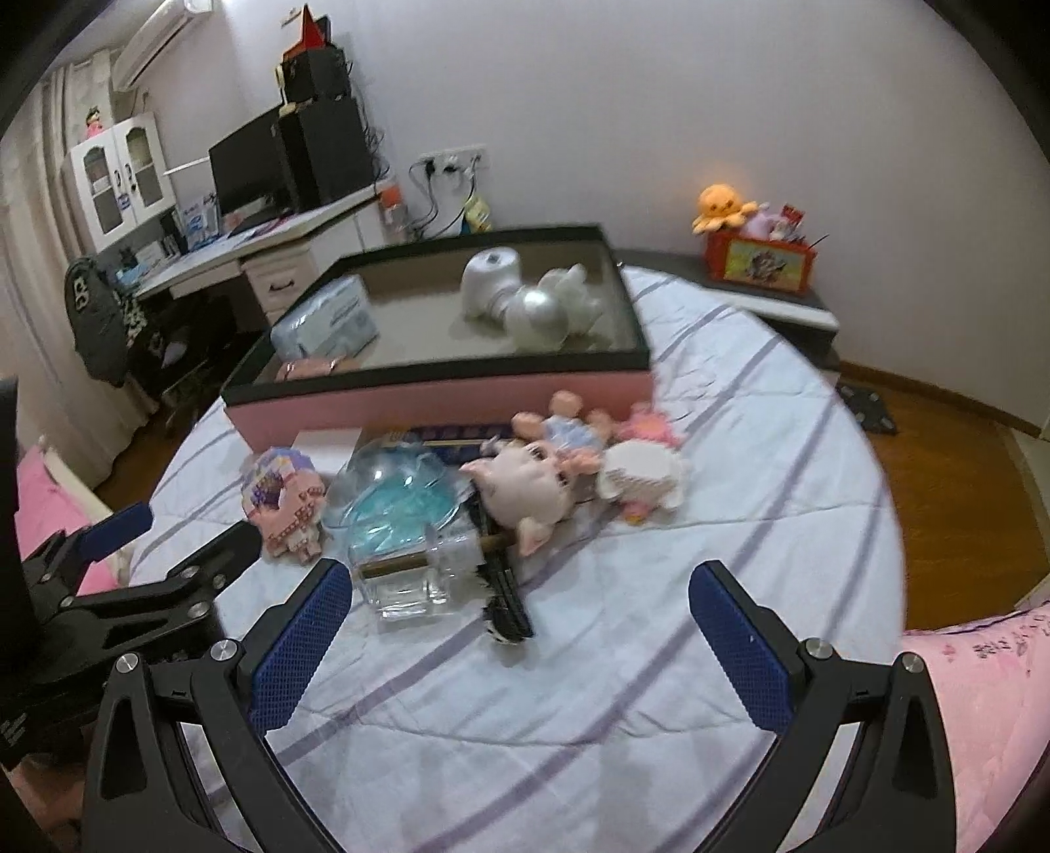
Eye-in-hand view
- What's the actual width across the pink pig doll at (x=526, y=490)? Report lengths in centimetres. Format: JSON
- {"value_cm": 3.7}
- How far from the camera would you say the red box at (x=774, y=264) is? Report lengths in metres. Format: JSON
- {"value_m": 0.924}
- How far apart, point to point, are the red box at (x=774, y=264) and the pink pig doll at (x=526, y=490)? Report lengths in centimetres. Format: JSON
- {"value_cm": 120.7}
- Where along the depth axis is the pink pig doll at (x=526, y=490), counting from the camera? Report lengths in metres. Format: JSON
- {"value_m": 0.165}
